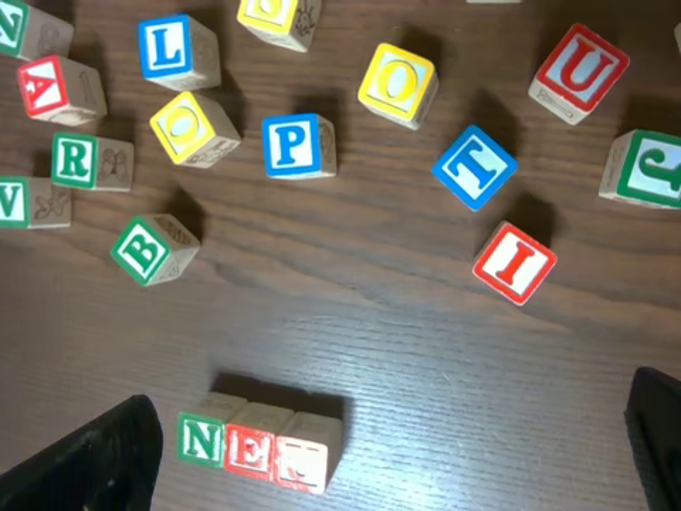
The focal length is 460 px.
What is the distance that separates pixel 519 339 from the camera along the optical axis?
24.3 cm

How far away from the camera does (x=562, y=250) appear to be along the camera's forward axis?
0.232 meters

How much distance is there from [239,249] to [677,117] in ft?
0.805

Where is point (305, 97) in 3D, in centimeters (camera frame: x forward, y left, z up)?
(26.2, 1.9, 8.9)

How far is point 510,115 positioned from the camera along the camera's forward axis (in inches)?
9.14

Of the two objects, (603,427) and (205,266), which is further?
(205,266)

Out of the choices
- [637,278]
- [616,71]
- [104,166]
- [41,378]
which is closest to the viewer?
[616,71]

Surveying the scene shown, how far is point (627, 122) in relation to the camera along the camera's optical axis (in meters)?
0.217

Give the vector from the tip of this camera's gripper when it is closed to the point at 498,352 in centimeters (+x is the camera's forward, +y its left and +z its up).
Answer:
(15.2, -7.9, -1.9)

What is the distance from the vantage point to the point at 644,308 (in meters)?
0.223

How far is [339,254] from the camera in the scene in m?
0.266

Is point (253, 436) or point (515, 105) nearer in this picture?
point (515, 105)

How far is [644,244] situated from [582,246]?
0.030m

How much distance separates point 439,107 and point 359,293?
112mm

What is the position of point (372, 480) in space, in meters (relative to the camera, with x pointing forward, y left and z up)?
(0.276, -0.020, -0.135)

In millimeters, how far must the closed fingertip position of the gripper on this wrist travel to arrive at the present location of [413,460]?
196

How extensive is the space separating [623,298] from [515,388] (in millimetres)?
74

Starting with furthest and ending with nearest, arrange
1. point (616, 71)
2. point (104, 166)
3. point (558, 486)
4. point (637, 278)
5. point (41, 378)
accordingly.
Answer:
point (41, 378), point (104, 166), point (558, 486), point (637, 278), point (616, 71)

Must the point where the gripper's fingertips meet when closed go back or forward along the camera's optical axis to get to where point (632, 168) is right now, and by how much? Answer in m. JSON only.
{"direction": "forward", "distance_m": 0.098}

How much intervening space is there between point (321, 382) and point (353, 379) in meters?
0.020

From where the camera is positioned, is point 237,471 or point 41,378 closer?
point 237,471

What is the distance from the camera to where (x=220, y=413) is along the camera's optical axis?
0.903 ft

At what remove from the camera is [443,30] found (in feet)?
0.778

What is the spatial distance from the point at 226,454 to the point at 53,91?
0.746ft

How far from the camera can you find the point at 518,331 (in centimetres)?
24.3

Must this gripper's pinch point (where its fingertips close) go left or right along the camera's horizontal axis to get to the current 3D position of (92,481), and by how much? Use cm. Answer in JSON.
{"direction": "left", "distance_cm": 4.8}

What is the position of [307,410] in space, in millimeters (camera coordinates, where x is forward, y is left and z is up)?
(283, 20, -94)
